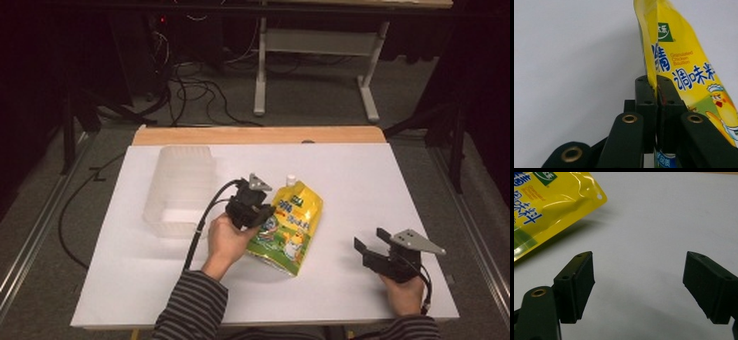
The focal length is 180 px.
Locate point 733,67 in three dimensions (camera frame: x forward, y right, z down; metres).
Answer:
(0.218, 0.135, -0.021)

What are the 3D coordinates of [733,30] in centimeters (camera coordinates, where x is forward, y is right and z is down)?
(24.5, 15.4, -7.6)

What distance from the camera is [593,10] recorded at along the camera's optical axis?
245 mm

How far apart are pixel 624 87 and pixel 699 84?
0.080m

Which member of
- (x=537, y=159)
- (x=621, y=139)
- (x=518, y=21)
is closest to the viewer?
(x=621, y=139)

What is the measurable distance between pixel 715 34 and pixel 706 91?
13.1cm

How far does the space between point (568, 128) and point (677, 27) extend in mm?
143

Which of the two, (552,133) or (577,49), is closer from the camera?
(552,133)

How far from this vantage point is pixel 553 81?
197mm

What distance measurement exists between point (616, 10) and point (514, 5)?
136 mm

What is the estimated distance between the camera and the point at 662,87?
0.309 feet

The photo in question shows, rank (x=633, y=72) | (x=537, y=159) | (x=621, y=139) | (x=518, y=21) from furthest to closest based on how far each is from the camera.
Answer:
(x=518, y=21)
(x=633, y=72)
(x=537, y=159)
(x=621, y=139)

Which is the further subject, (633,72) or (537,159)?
(633,72)

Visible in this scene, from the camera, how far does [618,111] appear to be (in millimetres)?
186

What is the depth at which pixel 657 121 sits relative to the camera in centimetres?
8.5

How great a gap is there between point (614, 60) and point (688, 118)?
0.151 meters

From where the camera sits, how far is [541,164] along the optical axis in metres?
0.162

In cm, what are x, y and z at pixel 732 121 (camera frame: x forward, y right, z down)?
(13.9, 8.5, 3.0)

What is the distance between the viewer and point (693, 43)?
170mm

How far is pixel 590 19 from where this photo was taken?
0.239 m

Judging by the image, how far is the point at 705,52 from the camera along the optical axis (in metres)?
0.225

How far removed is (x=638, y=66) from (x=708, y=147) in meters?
0.160

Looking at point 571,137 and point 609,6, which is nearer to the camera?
point 571,137
